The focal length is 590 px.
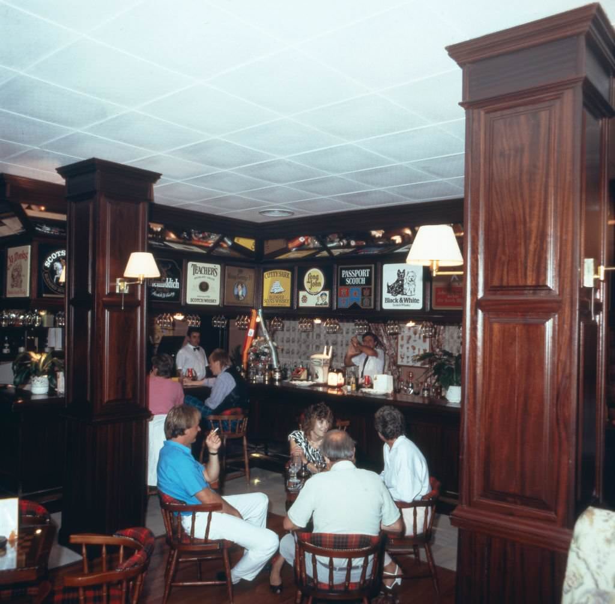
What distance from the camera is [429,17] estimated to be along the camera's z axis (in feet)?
8.01

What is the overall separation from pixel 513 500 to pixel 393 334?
5.69 m

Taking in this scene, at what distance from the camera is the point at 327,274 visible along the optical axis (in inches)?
315

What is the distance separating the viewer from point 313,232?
774cm

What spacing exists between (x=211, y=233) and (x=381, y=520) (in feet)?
17.4

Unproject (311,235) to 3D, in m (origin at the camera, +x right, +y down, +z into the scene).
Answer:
(0.05, -0.89, 7.84)

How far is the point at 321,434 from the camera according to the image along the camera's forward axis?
4.54 metres

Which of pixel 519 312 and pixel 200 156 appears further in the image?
pixel 200 156

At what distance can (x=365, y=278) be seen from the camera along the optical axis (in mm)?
7605

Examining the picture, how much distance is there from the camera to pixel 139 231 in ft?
16.6

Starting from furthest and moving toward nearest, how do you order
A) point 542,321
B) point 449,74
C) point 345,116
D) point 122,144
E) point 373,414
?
point 373,414, point 122,144, point 345,116, point 449,74, point 542,321

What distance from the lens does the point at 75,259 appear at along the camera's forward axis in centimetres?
502

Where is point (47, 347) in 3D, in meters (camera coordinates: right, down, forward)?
(-3.77, 0.67, 8.52)

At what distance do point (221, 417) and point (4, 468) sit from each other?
7.21 ft

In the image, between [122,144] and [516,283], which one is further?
[122,144]

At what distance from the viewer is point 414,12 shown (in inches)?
94.8

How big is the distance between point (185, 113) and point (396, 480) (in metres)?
2.77

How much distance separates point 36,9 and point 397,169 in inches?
124

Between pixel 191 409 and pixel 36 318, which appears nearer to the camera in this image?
pixel 191 409

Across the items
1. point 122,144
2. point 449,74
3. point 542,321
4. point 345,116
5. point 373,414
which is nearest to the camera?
point 542,321

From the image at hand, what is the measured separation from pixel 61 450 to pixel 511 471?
4752 millimetres

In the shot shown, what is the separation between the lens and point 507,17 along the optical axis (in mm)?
2424

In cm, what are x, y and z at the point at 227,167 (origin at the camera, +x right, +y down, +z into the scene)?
(-68, -114, 500)
